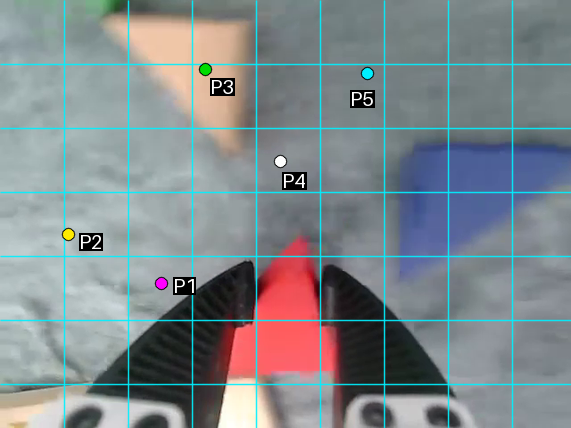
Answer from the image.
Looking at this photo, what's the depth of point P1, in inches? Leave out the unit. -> 5.8
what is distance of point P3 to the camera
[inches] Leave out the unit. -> 4.1
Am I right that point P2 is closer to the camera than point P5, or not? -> No.
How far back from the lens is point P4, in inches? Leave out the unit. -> 4.9
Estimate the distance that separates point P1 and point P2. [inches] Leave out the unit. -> 1.4
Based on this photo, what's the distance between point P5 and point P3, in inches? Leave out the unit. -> 1.7
